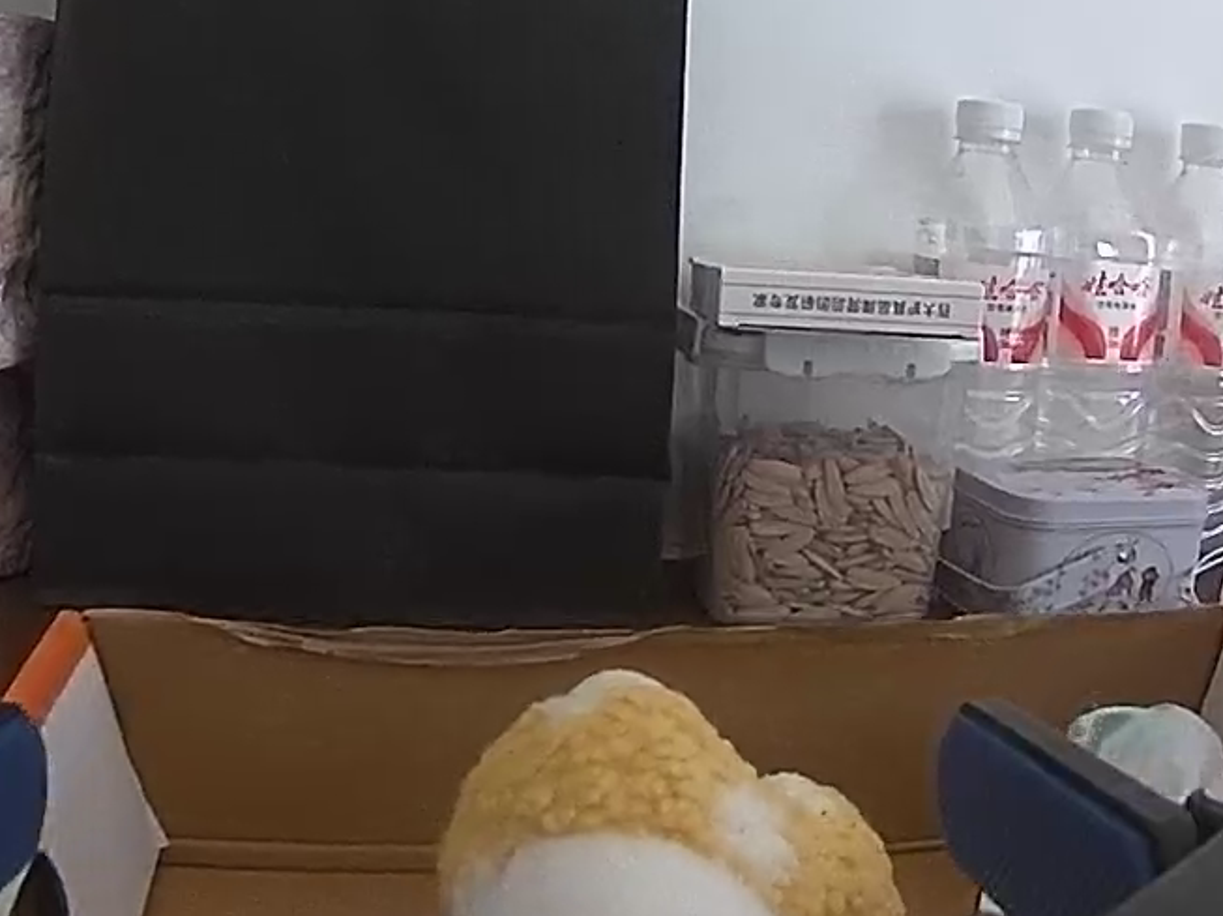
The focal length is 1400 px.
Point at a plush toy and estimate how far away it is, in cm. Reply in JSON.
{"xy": [663, 915], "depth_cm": 20.1}
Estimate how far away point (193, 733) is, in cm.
34.3
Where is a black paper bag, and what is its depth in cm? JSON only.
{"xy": [362, 135], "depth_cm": 53.9}
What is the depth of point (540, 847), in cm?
21.9
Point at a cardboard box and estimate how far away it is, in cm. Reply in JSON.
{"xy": [246, 787], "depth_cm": 34.7}
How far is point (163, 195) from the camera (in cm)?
53.9
